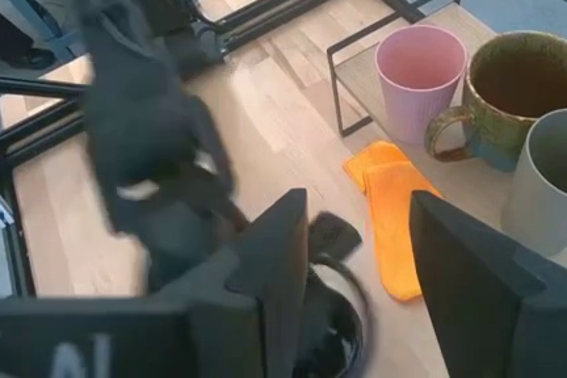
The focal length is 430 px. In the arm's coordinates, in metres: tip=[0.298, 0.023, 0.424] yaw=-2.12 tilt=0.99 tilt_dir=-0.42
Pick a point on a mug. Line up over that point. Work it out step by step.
Mug: pixel (529, 78)
Spot straight below the gripper: below the picture
Error right in the picture ≈ 0.142 m
Error up in the picture ≈ 0.237 m
Picture right, in the arm's axes = (cos(yaw), sin(yaw)) = (cos(-2.12), sin(-2.12)) = (-0.522, -0.853)
Picture up, in the arm's axes = (-sin(yaw), cos(yaw)) = (0.853, -0.522)
Move = error right * picture right + error up * picture up = 0.142 * (-0.522, -0.853) + 0.237 * (0.853, -0.522) = (0.128, -0.245) m
New position = tip + move = (0.298, 0.023) + (0.128, -0.245) = (0.426, -0.222) m
Distance to move = sqrt(0.128^2 + (-0.245)^2) = 0.276 m
Already lined up (within 0.02 m)? 0.276 >= 0.02, so no
